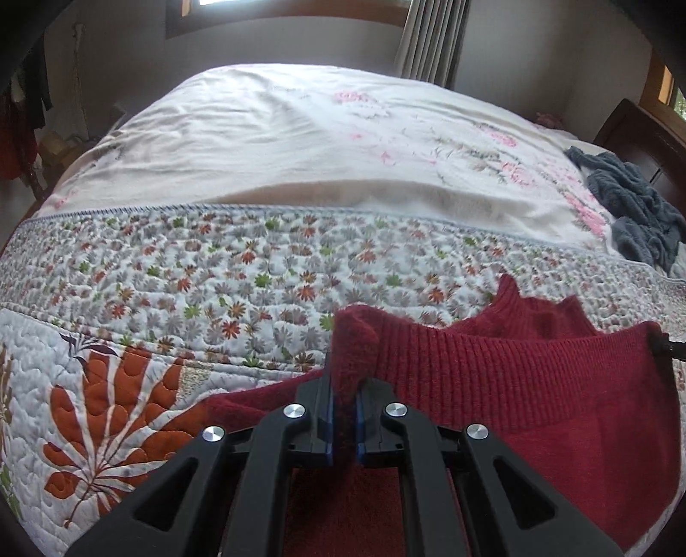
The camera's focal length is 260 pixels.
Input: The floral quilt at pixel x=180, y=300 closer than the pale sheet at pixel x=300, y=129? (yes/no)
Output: yes
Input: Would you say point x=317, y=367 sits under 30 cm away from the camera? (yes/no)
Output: yes
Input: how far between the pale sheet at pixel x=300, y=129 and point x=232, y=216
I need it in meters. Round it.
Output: 0.24 m
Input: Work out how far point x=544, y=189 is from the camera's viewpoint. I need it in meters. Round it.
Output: 0.36 m
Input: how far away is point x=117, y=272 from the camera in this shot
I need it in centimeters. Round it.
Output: 17 cm
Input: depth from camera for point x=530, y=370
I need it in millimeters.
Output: 138 mm
